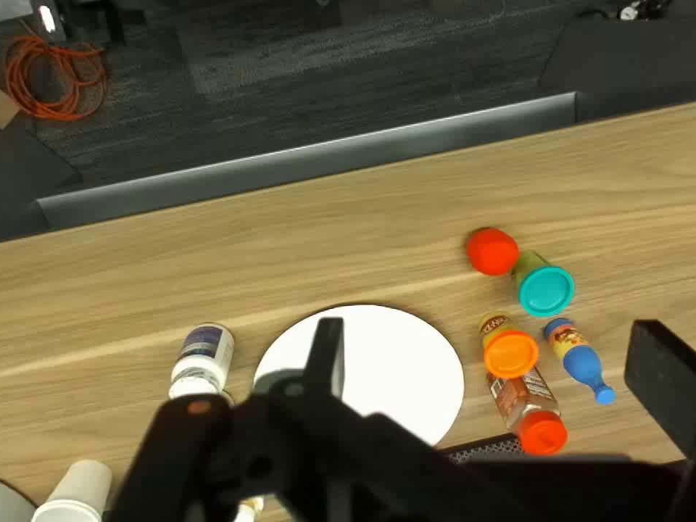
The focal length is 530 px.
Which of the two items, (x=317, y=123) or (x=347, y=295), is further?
(x=317, y=123)

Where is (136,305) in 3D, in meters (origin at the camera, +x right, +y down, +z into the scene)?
(-0.199, 0.042, 0.520)

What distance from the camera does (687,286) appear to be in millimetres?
536

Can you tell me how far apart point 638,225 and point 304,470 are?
49.6 centimetres

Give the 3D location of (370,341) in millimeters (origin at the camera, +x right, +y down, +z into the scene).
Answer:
(24, 82, 546)

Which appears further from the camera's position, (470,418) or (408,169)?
(470,418)

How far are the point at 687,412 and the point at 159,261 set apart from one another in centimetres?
45.8

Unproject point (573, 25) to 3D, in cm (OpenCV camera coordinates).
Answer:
(54.5, -57.1, 125.4)

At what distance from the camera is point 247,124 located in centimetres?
148.2

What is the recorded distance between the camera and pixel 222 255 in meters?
0.502

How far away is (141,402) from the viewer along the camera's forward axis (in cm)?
56.9

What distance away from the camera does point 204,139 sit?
1496mm

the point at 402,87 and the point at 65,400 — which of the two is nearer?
the point at 65,400

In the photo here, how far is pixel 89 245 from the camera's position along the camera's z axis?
1.616ft

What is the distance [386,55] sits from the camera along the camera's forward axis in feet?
4.638

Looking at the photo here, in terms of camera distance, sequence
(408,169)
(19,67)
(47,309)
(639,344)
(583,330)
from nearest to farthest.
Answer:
(639,344) → (408,169) → (47,309) → (583,330) → (19,67)

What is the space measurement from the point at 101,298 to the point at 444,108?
1.178 meters

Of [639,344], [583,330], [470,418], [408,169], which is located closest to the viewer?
[639,344]

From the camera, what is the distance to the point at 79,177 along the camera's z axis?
1.529 meters

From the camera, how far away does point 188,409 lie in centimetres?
10.7

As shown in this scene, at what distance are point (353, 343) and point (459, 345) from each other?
0.369 ft

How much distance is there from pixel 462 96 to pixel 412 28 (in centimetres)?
22.6

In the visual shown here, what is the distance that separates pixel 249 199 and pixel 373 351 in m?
0.201
